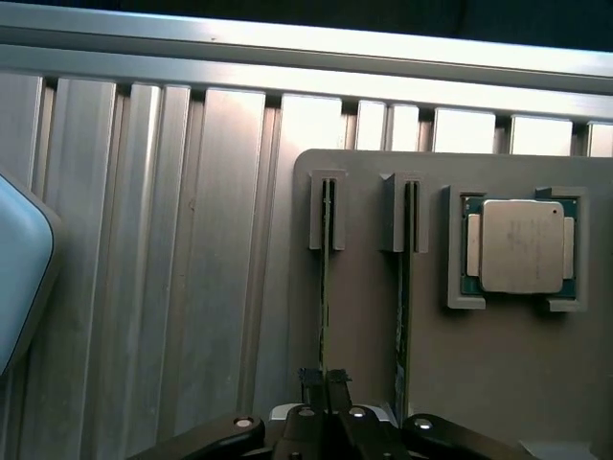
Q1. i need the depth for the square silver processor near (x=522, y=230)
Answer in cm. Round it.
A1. From the viewpoint of this photo, the square silver processor near (x=522, y=230) is 17 cm away.

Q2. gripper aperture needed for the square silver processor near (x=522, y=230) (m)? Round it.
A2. From the image, the width of the square silver processor near (x=522, y=230) is estimated at 0.04 m.

